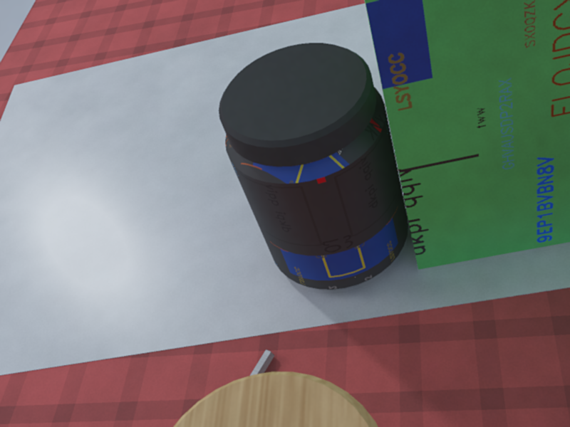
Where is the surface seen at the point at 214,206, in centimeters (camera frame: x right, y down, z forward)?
(-4.1, -0.4, 41.8)

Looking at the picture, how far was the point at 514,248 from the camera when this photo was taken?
340 millimetres

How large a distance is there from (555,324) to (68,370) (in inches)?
9.37

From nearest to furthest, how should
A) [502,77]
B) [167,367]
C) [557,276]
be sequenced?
1. [502,77]
2. [557,276]
3. [167,367]

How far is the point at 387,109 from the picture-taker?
0.904 feet

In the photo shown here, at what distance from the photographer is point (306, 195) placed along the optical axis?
299 mm

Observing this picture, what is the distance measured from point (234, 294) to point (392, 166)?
0.359 feet

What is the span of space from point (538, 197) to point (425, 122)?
0.072 meters

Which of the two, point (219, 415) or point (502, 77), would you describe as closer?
point (219, 415)

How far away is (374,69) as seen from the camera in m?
0.464

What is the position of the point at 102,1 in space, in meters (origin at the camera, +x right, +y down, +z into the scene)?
(-0.160, -0.185, 0.624)

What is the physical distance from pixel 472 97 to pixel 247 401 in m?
0.158

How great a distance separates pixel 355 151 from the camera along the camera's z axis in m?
0.295

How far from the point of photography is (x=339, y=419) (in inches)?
6.34

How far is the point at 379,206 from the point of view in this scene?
32.1 cm

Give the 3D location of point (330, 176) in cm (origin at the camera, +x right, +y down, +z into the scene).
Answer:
(1.9, -1.5, 29.3)

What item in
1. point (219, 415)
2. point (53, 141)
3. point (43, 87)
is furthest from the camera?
point (43, 87)

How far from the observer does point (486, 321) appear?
1.061 ft

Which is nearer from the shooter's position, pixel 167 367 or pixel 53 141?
pixel 167 367

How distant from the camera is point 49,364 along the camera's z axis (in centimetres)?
37.1

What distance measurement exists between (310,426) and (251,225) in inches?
9.56

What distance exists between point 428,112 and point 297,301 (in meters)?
0.126

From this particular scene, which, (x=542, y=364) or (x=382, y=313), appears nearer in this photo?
(x=542, y=364)
